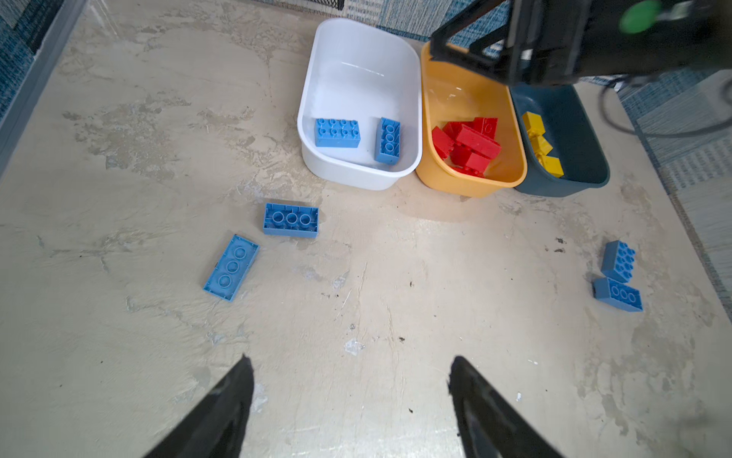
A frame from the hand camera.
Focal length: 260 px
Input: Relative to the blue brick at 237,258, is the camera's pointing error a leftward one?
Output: No.
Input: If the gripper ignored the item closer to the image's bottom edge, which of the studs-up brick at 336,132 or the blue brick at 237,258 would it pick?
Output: The studs-up brick.
